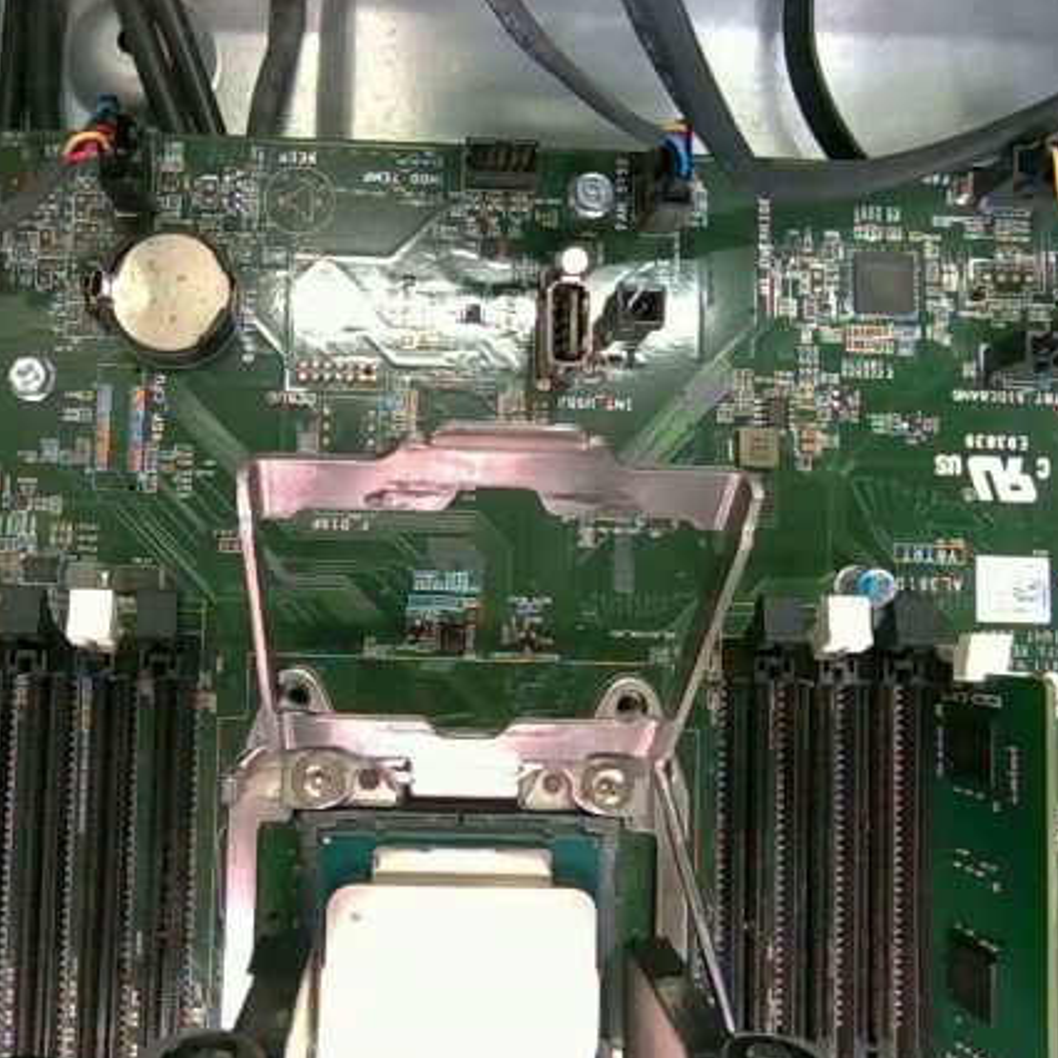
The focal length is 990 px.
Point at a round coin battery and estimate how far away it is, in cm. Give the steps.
Location: (170, 292)
Edges: (111, 332), (230, 268)
Span in the image = √((230 - 111)² + (332 - 268)²) = 135 px
Real span ≈ 2.2 cm
Distance from the camera = focal length · real span / span in the image = 990 · 2.2 / 135 = 16.1 cm
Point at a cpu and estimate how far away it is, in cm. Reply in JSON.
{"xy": [454, 1001], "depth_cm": 14.9}
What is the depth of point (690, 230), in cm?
17.1
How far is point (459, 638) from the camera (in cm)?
16.5
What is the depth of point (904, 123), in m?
0.186
